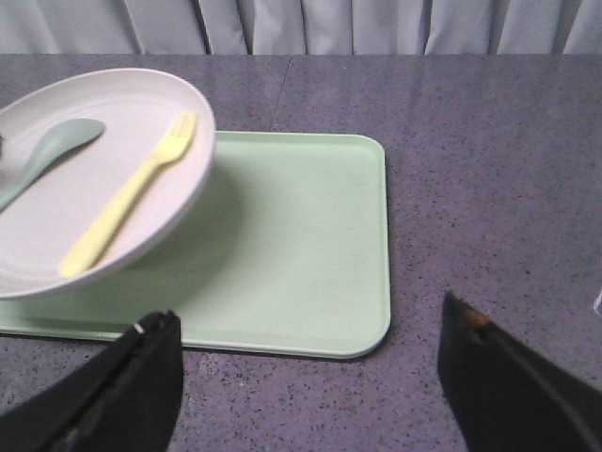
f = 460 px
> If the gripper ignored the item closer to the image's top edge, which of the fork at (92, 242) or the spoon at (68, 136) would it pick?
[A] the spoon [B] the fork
[B]
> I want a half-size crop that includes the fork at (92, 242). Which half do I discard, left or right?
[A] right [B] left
[A]
